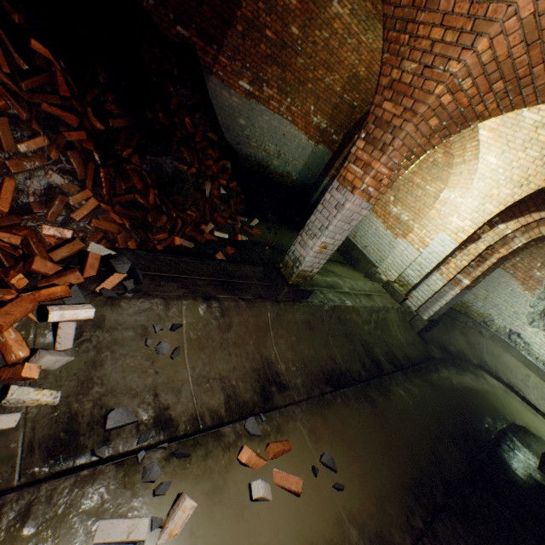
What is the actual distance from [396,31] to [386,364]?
189 inches

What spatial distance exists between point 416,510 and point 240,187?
22.0 ft

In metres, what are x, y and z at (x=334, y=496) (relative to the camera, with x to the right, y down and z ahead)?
(0.64, 2.31, 2.81)

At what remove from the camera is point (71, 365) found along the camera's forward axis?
2260mm

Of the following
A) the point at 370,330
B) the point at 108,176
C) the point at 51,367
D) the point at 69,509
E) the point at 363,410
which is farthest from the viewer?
the point at 370,330

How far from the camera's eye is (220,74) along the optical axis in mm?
6168

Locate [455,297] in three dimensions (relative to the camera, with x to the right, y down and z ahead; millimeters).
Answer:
(4271, 587, 6371)

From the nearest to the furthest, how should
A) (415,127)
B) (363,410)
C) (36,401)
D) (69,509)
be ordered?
1. (69,509)
2. (36,401)
3. (415,127)
4. (363,410)

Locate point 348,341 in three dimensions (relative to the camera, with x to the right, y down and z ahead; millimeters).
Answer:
(1347, 1227, 4816)

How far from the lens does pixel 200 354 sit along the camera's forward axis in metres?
3.01

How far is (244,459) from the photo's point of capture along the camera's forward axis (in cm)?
252

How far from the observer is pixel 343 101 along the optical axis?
7.72 meters

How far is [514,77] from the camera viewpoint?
8.41 ft

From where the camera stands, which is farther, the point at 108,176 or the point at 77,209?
the point at 108,176

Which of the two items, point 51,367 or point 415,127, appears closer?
point 51,367

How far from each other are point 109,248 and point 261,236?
405cm

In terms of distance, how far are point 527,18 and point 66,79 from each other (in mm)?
4154

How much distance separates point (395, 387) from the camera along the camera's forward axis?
15.9ft

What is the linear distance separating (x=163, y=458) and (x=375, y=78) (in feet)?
29.1

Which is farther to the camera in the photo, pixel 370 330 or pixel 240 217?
pixel 240 217

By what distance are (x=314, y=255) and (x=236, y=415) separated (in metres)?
2.29

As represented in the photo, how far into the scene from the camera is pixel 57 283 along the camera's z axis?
2412mm

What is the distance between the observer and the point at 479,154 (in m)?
5.50
